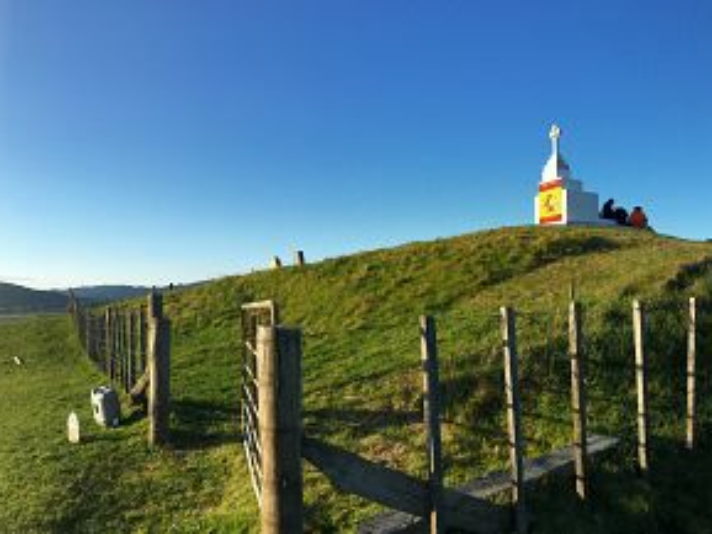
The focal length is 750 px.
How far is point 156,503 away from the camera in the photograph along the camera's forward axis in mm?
12161

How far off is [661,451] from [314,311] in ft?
71.1

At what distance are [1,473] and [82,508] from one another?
3018 mm

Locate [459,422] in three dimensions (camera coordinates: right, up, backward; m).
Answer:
(1.81, -2.66, -12.86)

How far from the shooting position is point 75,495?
12.8 metres

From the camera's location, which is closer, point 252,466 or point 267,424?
point 267,424

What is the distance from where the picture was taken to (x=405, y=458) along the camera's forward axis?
11600 mm

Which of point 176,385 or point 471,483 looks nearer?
point 471,483

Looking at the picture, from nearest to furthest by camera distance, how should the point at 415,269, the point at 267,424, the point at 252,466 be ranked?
the point at 267,424 → the point at 252,466 → the point at 415,269

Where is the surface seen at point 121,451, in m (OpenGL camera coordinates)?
(-3.86, -3.28, -15.09)

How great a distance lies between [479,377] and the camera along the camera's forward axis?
14.3m

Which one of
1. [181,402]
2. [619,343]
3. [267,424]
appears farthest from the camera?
[181,402]

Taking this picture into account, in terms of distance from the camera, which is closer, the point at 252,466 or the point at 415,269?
the point at 252,466

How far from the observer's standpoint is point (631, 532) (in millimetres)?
8519

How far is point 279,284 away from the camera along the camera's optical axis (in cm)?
3817

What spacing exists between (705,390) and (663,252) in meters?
18.7

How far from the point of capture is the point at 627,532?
8.51 meters

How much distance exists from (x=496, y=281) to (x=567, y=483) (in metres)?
21.0

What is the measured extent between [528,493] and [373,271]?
27.0 metres

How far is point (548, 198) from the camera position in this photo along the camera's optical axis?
157 feet

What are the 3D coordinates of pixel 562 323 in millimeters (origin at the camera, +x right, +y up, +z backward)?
(5114, -1422, -18027)

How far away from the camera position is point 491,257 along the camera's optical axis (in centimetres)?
3426

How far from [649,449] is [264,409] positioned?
608 cm
